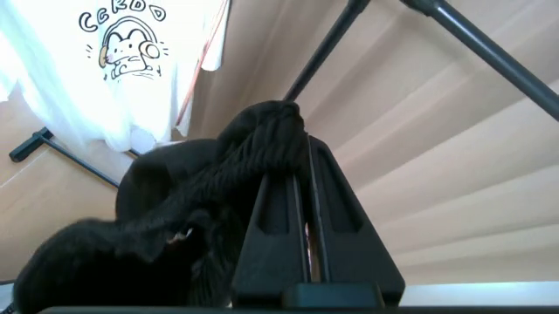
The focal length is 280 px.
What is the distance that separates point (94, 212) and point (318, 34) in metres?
1.07

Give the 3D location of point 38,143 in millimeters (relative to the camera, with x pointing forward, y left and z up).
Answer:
(1142, 962, 39)

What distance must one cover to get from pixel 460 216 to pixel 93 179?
4.444ft

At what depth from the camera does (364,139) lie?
2.551 feet

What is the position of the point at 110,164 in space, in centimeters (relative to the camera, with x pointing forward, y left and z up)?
(122.6, 71.8, -4.8)

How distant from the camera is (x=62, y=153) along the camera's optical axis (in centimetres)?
116.8

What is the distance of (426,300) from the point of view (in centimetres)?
121.8

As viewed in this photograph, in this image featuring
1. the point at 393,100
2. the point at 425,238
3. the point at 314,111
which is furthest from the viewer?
the point at 425,238

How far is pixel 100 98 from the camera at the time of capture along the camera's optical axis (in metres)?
0.71

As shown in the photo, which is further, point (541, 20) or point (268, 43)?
point (268, 43)

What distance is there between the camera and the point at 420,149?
0.71 metres

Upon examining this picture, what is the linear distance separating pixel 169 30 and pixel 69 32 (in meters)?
0.18

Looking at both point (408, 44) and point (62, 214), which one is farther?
point (62, 214)

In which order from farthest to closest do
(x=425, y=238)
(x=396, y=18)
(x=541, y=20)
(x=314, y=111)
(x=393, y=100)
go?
(x=425, y=238) > (x=314, y=111) > (x=393, y=100) > (x=396, y=18) > (x=541, y=20)

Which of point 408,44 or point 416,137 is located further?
point 416,137

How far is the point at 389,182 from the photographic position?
34.06 inches

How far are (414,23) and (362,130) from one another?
0.30 m

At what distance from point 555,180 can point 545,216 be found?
0.455 feet

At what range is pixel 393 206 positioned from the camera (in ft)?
3.13

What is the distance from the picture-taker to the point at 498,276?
3.185 ft

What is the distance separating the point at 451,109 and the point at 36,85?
844mm

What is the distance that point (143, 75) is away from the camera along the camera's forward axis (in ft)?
2.44

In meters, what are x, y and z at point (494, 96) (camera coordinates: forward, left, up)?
(0.532, -0.417, 0.108)
